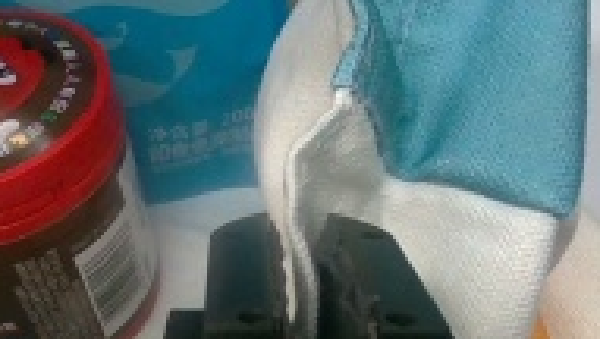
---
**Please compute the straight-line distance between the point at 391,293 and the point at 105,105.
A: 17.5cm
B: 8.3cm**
B

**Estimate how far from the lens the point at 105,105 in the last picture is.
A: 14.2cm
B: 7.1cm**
A

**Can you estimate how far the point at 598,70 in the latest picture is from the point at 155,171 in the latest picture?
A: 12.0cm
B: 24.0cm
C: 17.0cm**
C

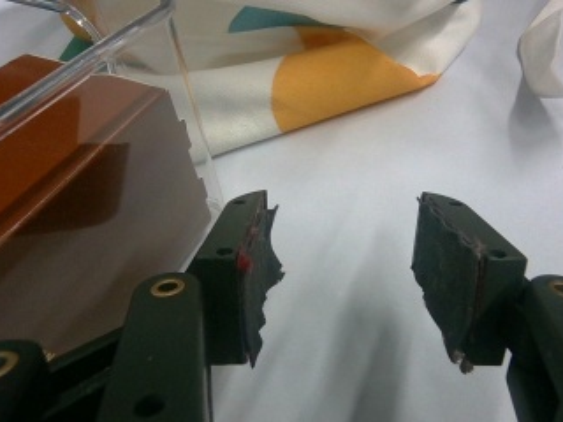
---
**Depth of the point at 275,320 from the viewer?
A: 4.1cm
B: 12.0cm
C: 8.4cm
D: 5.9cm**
B

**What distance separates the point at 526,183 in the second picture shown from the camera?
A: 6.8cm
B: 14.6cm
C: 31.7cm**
B

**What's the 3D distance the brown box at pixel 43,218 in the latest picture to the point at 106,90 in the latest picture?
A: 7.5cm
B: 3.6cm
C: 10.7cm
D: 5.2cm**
B

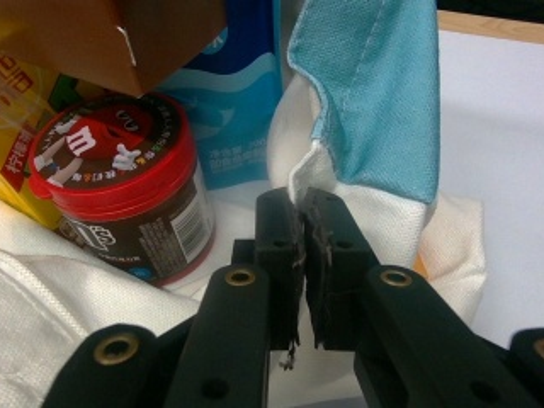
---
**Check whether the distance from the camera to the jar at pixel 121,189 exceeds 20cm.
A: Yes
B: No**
B

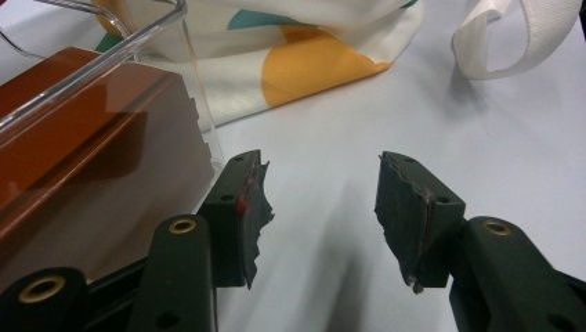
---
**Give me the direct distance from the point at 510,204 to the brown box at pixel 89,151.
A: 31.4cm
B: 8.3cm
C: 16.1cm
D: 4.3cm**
C

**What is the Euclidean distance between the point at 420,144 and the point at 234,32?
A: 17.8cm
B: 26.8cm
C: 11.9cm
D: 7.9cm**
C

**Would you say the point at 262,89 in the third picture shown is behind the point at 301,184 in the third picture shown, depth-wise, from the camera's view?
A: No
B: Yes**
B

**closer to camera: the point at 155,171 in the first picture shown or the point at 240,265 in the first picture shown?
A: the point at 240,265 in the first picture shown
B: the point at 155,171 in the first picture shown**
A

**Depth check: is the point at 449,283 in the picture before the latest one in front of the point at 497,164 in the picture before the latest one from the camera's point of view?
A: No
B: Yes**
B

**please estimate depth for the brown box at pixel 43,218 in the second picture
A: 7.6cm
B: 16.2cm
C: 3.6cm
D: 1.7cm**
A

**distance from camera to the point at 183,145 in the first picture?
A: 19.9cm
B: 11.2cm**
A

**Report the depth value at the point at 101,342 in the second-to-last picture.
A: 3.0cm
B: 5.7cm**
B

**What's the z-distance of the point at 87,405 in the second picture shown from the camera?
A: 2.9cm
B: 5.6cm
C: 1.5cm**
B

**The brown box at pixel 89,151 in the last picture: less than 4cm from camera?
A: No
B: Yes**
A

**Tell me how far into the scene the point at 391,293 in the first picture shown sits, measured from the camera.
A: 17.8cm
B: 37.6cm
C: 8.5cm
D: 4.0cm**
C

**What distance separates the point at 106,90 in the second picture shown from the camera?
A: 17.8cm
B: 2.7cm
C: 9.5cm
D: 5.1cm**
C

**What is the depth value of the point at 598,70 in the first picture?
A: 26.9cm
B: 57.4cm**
A

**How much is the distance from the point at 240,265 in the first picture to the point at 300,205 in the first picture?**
1.8cm

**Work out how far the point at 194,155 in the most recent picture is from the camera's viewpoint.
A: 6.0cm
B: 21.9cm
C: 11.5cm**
C

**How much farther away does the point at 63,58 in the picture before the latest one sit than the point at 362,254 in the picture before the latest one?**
2.8cm

